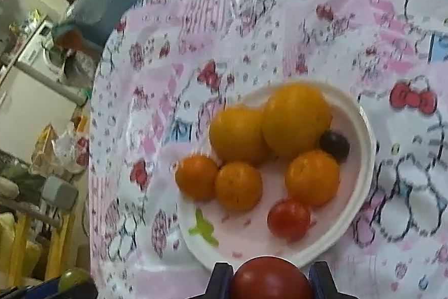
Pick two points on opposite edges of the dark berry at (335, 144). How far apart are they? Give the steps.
Actual span: about 2.7 cm
Opposite edges: (322, 134), (348, 154)
Apparent span = sqrt((348 - 322)^2 + (154 - 134)^2) = 33 px
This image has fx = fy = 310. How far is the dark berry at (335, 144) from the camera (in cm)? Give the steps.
Depth = focal length * actual span / apparent span = 310 * 2.7 / 33 = 25.4 cm
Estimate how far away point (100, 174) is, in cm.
47.5
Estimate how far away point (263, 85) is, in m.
0.33
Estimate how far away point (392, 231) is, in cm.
20.7
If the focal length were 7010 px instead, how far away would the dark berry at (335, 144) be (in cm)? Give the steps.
Depth = focal length * actual span / apparent span = 7010 * 2.7 / 33 = 573.5 cm
